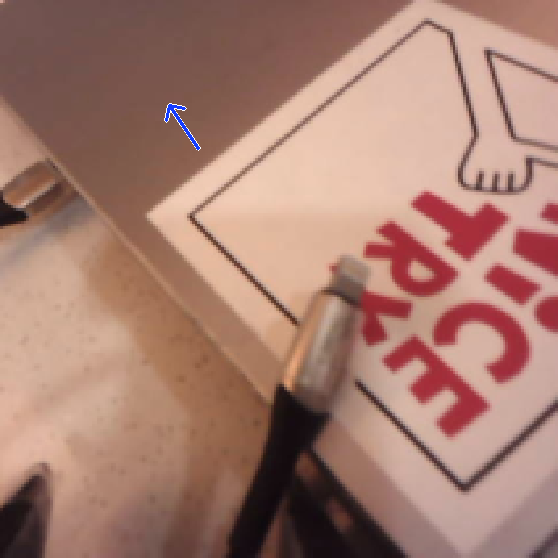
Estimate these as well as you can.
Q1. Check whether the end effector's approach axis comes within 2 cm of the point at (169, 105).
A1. no

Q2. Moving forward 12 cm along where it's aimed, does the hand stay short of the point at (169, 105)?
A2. no

